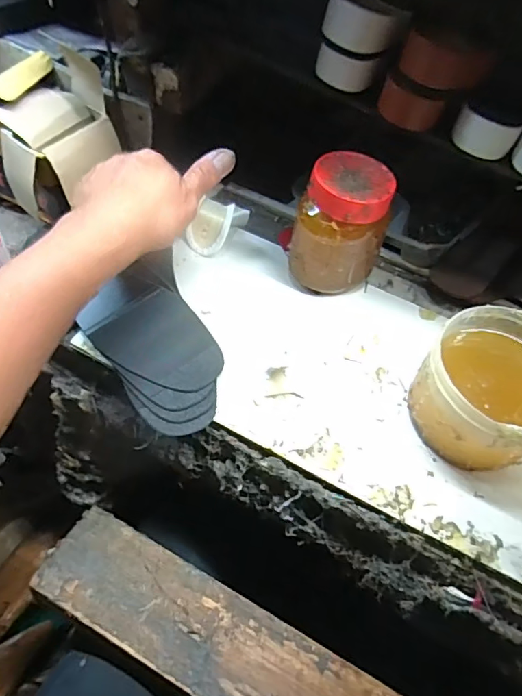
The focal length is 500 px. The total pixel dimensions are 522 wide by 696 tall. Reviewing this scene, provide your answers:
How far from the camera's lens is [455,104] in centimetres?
42.9

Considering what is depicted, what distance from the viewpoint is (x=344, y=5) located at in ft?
1.298

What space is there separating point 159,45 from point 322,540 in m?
0.449

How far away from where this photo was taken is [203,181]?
16.15 inches

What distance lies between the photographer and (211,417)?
0.393 meters

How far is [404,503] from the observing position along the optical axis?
0.364 m

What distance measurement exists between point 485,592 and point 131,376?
306 millimetres

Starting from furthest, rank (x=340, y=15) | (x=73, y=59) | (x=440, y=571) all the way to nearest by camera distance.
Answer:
(x=73, y=59)
(x=340, y=15)
(x=440, y=571)

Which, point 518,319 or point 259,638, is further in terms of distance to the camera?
point 259,638

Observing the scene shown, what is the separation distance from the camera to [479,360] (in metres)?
0.380

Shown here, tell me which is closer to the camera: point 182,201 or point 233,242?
point 182,201

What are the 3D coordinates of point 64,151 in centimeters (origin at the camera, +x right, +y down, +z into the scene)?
(-17.8, -17.8, 44.9)

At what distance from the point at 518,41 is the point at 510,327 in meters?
0.381

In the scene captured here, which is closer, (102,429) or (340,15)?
(340,15)

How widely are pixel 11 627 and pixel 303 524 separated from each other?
1.580 feet

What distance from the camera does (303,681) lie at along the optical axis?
427 millimetres

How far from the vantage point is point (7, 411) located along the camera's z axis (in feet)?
1.027

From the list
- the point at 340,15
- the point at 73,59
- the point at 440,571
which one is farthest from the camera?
the point at 73,59

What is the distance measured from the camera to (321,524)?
1.280 feet

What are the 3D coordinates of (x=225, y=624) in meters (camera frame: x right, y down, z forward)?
(-0.032, 0.247, 0.443)

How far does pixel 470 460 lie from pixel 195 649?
0.923 ft

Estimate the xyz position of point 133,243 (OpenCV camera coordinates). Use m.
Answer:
(-0.090, -0.074, 0.350)

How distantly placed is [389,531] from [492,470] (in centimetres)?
9.3
